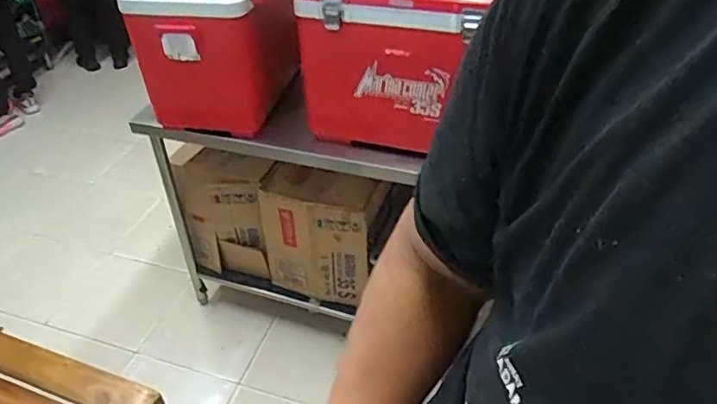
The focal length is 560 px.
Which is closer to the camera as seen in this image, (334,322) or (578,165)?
(578,165)

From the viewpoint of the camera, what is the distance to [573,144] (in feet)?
0.84

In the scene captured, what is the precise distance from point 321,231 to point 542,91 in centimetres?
134.6

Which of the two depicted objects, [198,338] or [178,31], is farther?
[198,338]

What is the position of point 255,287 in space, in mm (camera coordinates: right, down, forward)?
(-337, 278, 1799)

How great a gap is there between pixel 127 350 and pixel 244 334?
0.39 metres

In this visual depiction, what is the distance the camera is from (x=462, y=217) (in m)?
0.36

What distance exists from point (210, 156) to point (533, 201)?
1.59 meters

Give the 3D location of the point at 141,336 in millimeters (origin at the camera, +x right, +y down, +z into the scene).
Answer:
(-732, 453, 1826)

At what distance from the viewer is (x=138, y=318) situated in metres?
1.87

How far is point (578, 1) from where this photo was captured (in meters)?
0.25

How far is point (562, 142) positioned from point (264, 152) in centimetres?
119.1

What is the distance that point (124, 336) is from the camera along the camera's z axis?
1.81m

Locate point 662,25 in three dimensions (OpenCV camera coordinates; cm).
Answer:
(11.7, -6.8, 23.0)

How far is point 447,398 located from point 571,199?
238 millimetres

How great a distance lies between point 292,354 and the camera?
5.689 feet

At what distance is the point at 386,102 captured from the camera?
4.260 feet

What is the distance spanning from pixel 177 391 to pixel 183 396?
31 mm

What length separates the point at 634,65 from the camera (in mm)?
237

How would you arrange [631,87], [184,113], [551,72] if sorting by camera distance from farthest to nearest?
[184,113]
[551,72]
[631,87]

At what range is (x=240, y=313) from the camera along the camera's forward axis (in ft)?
6.36

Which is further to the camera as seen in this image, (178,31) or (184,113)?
(184,113)

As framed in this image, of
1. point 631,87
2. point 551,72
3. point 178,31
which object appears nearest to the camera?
point 631,87
